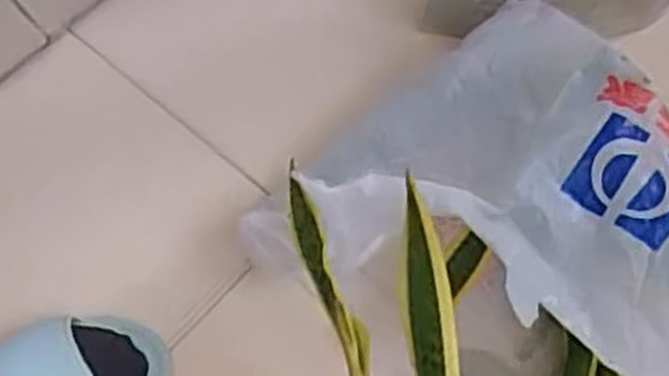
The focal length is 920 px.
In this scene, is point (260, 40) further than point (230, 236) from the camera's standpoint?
Yes

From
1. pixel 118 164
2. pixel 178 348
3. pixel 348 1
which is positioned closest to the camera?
pixel 178 348

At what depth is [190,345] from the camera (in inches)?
28.02

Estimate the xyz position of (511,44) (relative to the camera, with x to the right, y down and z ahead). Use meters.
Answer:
(0.139, -0.115, 0.735)

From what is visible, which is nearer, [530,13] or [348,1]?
[530,13]

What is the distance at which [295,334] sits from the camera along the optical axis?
27.99 inches

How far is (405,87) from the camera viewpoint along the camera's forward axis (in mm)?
766

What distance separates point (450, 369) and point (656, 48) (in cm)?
46.8

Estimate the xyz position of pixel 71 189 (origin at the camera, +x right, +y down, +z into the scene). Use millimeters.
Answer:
(-225, 1, 774)

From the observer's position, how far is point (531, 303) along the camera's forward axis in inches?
24.00

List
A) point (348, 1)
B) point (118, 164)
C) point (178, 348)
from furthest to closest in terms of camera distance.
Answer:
point (348, 1), point (118, 164), point (178, 348)

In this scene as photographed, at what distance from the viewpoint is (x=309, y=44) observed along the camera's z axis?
0.862 m

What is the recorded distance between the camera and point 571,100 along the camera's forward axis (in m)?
0.708

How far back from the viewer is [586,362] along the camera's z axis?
69.6 cm

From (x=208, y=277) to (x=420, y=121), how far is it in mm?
210

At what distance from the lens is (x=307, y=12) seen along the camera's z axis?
87.1 centimetres

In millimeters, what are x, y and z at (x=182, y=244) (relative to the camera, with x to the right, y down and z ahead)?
(-127, 46, 760)

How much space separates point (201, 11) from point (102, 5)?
0.093 m

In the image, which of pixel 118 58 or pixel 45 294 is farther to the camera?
pixel 118 58

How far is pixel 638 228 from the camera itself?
65.2 cm

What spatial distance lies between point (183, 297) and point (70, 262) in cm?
9.9

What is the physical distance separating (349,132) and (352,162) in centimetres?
3.7

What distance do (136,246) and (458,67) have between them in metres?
0.302
